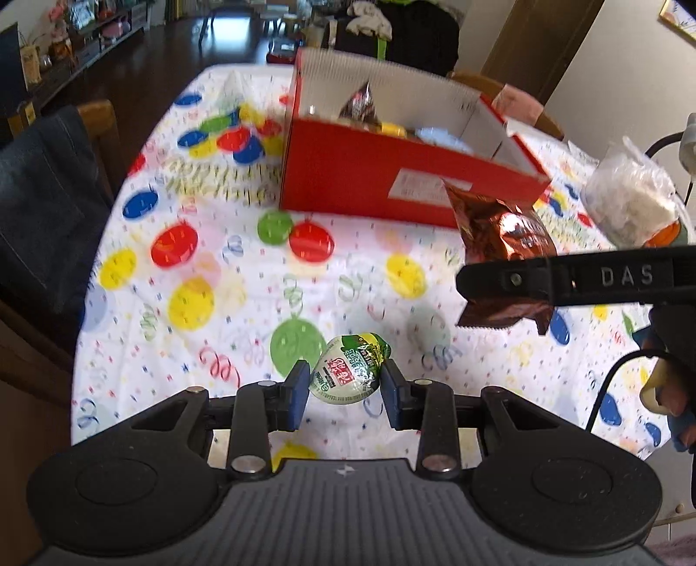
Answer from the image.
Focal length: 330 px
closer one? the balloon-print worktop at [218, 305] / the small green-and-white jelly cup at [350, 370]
the small green-and-white jelly cup
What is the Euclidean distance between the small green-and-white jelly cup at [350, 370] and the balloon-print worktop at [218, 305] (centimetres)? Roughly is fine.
14 cm
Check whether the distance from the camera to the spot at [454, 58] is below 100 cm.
no
